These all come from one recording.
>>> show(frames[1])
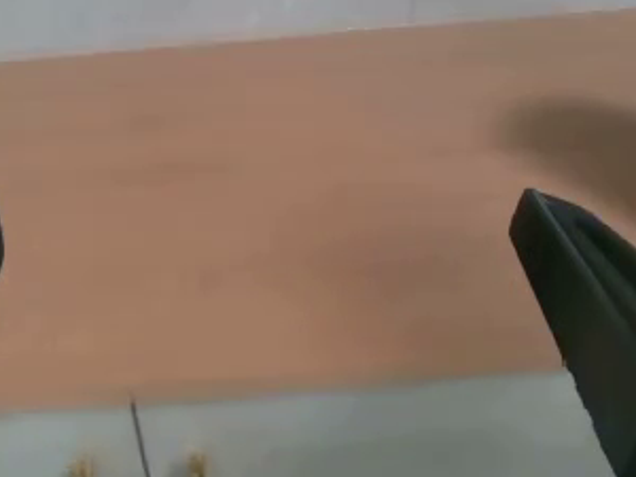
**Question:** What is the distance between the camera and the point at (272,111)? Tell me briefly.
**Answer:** Somewhere near 0.731 m.

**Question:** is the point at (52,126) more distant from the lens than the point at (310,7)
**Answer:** No

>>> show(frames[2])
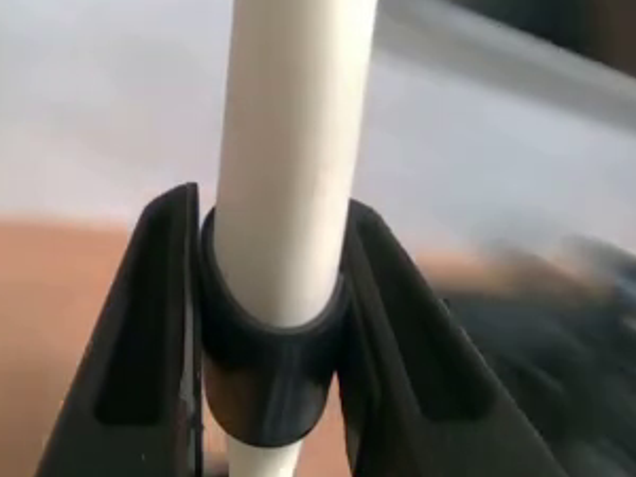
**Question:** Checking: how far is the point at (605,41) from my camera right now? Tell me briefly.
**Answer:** Roughly 0.852 m from the viewpoint.

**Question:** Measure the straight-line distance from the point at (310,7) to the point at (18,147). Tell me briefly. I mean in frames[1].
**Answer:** My estimate is 0.439 m.

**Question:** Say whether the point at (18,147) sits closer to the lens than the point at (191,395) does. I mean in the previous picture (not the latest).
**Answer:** No

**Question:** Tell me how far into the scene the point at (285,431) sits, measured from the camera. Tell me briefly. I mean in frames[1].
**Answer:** Depth: 0.460 m.

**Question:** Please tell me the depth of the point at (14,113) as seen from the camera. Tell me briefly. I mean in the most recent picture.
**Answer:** Depth: 0.653 m.

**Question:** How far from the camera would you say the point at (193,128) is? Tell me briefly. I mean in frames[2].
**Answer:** Depth: 0.775 m.

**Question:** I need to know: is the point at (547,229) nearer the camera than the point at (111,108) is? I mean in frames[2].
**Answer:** No

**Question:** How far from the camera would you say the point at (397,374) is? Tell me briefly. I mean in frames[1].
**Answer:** I'd estimate 0.424 m.

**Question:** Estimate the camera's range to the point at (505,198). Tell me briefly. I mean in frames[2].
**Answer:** Around 1.204 m.

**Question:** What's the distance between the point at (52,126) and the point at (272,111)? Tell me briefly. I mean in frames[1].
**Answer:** About 0.235 m, straight-line.

